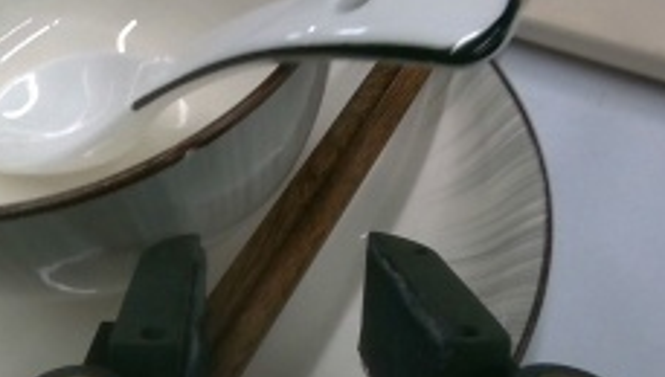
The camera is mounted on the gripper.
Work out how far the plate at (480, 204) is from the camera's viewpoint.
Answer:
15.6 centimeters
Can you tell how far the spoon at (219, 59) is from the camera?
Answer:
10.3 centimeters
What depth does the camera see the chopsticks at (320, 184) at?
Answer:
13.4 centimeters
